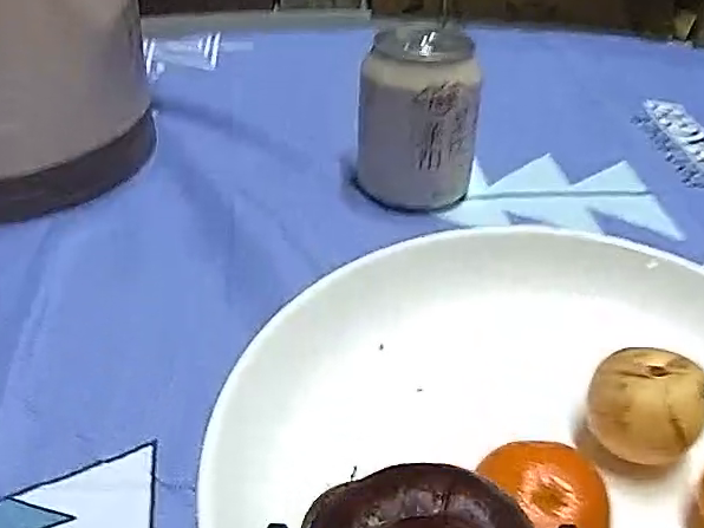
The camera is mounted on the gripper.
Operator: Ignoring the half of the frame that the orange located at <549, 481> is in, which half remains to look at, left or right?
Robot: Left
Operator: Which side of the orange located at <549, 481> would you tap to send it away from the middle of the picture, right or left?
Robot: Left
